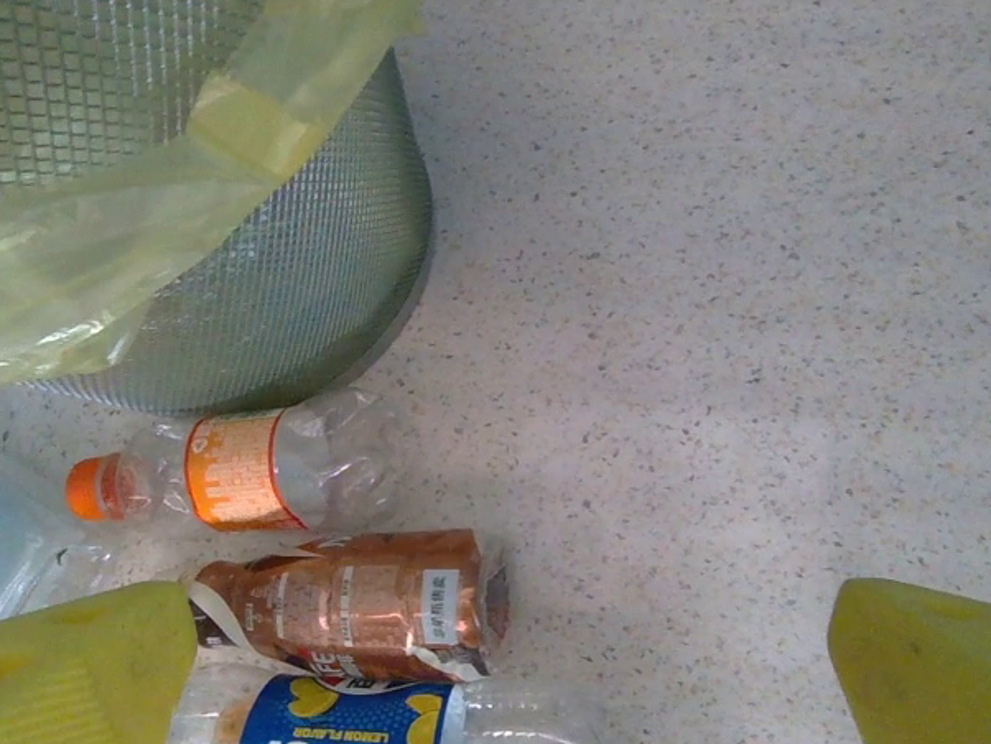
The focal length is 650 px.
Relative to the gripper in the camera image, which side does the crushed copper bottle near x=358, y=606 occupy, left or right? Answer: Left.
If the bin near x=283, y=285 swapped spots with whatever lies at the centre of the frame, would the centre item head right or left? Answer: Left.
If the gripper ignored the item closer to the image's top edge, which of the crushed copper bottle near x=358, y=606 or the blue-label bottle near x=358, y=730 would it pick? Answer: The blue-label bottle.
